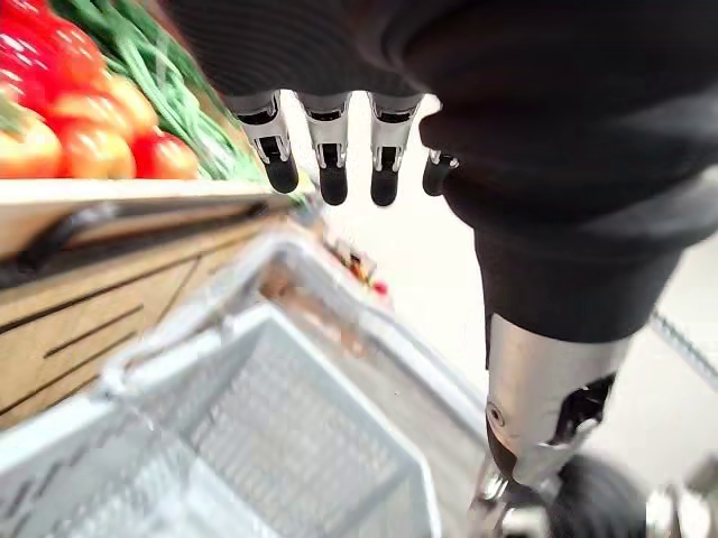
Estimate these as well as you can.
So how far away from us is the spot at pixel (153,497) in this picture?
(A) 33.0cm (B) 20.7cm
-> (A)
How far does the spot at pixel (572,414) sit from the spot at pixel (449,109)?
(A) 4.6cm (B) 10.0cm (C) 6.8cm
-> (B)
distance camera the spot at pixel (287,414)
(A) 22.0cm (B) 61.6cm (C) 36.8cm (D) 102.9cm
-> (C)
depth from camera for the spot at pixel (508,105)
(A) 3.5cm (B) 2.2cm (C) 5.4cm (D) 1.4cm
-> (C)
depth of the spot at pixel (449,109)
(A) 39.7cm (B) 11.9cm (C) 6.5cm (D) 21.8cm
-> (C)
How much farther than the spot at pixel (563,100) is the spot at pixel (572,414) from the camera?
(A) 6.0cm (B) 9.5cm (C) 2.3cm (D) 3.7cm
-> (A)
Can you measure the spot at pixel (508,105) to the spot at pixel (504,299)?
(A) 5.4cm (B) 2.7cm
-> (A)
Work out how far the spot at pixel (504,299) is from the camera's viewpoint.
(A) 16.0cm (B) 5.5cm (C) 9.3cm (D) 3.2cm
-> (C)
